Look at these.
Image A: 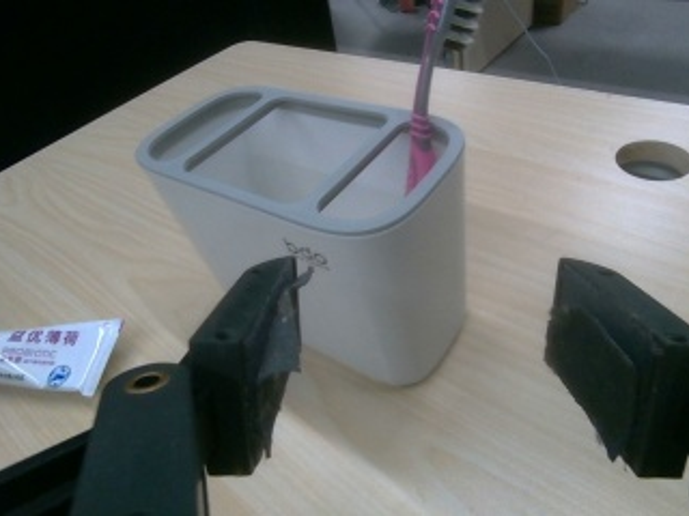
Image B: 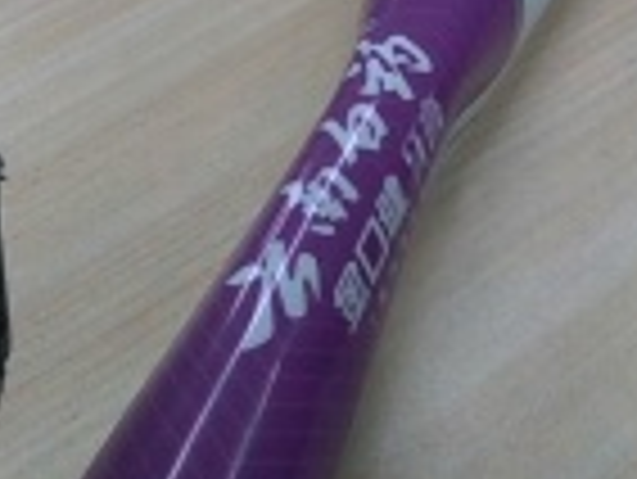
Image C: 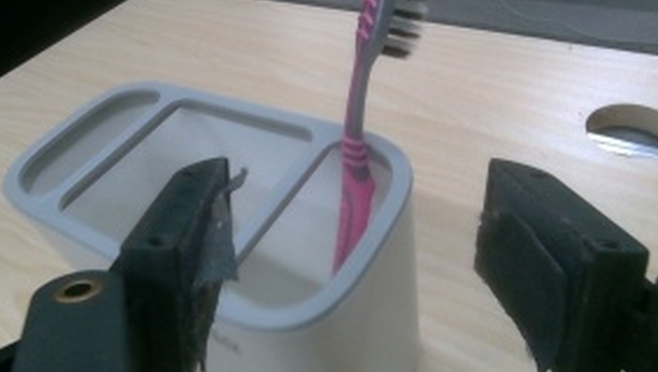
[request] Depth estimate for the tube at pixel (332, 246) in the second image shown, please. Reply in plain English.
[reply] The camera is separated from the tube at pixel (332, 246) in the second image shown by 12.6 cm.
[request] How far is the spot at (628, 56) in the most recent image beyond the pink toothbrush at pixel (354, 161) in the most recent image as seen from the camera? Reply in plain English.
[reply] How much farther the spot at (628, 56) in the most recent image is than the pink toothbrush at pixel (354, 161) in the most recent image from the camera: 19.1 cm.
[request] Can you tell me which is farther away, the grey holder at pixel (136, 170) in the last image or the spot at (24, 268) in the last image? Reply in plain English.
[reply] Looking at the grey holder at pixel (136, 170) in the last image and the spot at (24, 268) in the last image, the one further back is the spot at (24, 268) in the last image.
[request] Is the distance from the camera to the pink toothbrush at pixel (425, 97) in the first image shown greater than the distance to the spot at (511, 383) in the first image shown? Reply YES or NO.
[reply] NO
